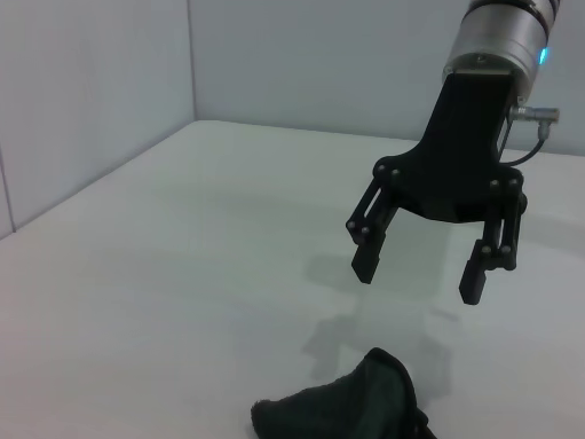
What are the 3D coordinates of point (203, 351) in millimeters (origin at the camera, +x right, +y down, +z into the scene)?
(-61, 90, 474)

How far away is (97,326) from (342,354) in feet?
0.580

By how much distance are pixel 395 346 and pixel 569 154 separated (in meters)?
0.480

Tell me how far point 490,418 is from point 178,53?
0.627 m

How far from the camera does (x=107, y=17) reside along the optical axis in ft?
2.372

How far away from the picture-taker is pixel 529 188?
74.8cm

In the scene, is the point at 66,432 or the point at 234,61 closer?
the point at 66,432

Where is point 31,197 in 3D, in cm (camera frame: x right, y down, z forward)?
(-24.2, -2.0, 65.1)

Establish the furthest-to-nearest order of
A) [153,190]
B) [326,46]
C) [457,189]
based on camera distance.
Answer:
1. [326,46]
2. [153,190]
3. [457,189]

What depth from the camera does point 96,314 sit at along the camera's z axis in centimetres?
51.4

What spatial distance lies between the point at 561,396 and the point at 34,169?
48.5cm

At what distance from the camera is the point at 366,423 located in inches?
15.09

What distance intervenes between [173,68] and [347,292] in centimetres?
45.4

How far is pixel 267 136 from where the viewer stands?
2.953 feet

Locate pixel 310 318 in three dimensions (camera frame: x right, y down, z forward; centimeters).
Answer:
(1.4, 7.3, 51.3)

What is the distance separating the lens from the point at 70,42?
0.671 metres

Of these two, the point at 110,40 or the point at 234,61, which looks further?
the point at 234,61

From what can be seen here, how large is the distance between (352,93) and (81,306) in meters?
0.488

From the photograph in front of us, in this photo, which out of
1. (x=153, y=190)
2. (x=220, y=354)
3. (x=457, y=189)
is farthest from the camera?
(x=153, y=190)

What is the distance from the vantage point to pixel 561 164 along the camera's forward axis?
819mm

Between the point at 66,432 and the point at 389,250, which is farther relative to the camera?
the point at 389,250

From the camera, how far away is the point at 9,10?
58.8cm

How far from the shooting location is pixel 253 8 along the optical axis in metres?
0.875
